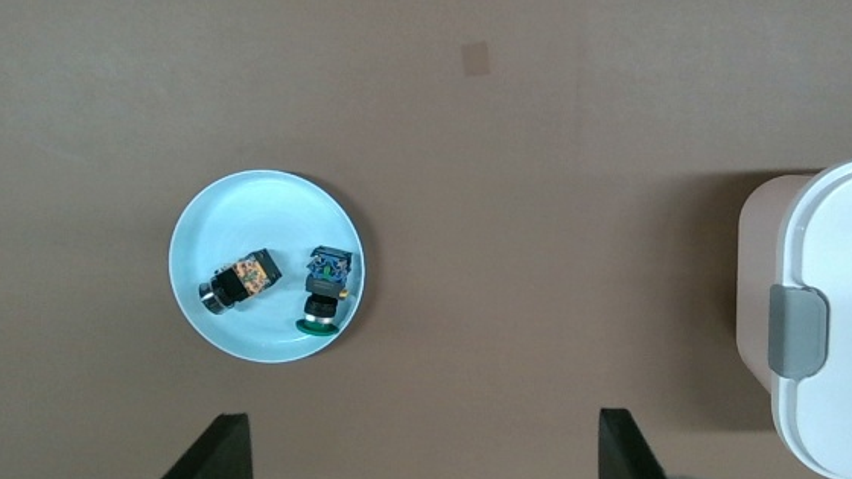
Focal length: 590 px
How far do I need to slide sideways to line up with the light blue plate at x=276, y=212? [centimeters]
17.1 cm to the left
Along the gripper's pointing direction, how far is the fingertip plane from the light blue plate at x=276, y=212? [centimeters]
40.1 cm
